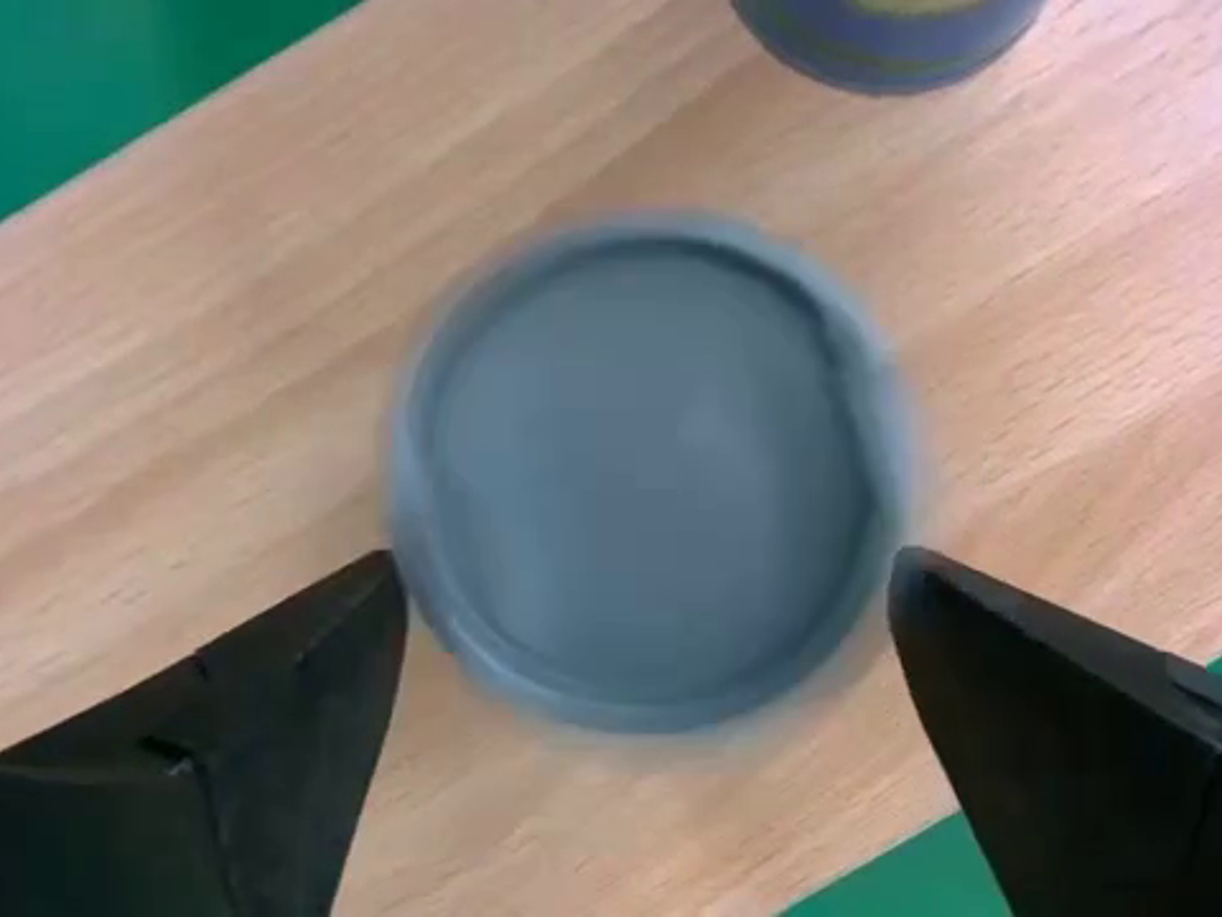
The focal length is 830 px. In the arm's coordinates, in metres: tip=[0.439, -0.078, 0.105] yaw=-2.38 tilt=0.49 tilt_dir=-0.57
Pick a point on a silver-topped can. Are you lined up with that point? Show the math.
Silver-topped can: at (877, 47)
Where the gripper would land: (677, 579)
Gap right in the image ≈ 0.037 m
Gap up in the image ≈ 0.096 m
Image right, in the arm's axes = (cos(yaw), sin(yaw)) = (cos(-2.38), sin(-2.38)) = (-0.724, -0.690)
Image up, in the arm's axes = (-sin(yaw), cos(yaw)) = (0.690, -0.724)
Move = gap right · image right + gap up · image up = 0.037 · (-0.724, -0.690) + 0.096 · (0.690, -0.724) = (0.039, -0.095) m
Goal = tip + move = (0.439, -0.078) + (0.039, -0.095) = (0.478, -0.173) m
Distance to move = √(0.039² + (-0.095)²) = 0.103 m
Lined up (within 0.02 m)? 0.103 ≥ 0.02, so no
